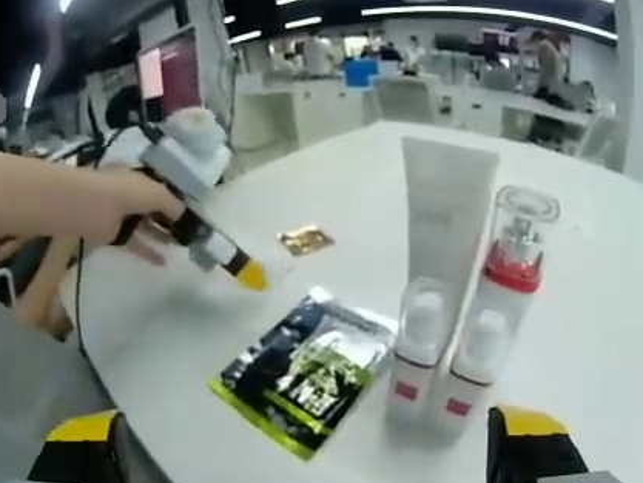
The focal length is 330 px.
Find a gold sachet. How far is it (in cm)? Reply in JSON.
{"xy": [304, 239], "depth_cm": 47.0}
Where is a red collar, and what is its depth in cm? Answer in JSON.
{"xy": [508, 269], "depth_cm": 16.2}
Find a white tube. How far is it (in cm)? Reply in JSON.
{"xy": [443, 232], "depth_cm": 19.2}
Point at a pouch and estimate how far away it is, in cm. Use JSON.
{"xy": [299, 371], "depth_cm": 28.0}
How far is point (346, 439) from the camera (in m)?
0.22
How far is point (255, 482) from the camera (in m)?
0.20
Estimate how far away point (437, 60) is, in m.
3.91
